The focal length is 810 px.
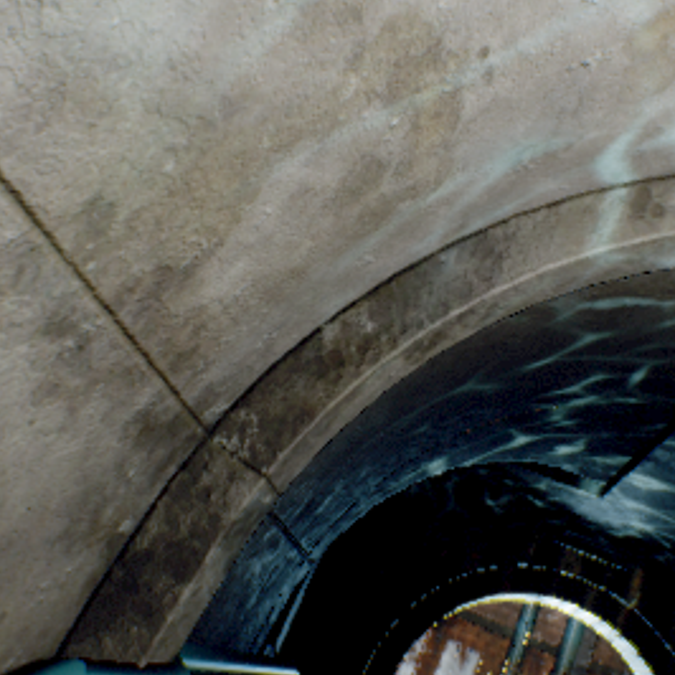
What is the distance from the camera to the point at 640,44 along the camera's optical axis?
1.94 metres

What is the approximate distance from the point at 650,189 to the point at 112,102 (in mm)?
1867

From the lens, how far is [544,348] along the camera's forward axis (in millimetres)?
3865

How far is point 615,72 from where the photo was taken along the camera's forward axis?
6.62 ft

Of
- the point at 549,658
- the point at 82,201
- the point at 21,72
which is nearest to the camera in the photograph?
the point at 21,72

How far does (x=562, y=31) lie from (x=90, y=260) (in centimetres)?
116

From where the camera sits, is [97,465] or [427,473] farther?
[427,473]

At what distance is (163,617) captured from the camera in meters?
2.16

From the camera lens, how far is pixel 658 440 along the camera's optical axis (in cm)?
515

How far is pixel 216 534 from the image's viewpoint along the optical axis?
223cm

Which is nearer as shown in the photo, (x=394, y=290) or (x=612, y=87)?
(x=612, y=87)

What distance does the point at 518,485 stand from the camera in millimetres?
7380

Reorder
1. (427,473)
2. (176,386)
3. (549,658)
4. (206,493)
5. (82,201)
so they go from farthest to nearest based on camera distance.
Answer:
(549,658)
(427,473)
(206,493)
(176,386)
(82,201)

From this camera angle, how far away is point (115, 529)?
2.13 m

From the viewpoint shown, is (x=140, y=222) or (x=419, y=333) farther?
(x=419, y=333)

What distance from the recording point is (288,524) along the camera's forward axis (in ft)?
12.5

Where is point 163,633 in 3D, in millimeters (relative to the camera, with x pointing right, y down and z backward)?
(-438, 761, -2155)

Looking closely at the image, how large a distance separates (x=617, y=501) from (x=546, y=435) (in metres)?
1.56

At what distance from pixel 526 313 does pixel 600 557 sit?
6113mm

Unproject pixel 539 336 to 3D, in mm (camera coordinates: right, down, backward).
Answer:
(943, -6, -3688)

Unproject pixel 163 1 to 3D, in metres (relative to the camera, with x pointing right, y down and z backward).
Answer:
(-0.24, -0.48, -1.18)

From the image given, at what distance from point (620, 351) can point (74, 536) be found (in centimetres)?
296

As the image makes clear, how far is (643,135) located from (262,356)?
1.29 m
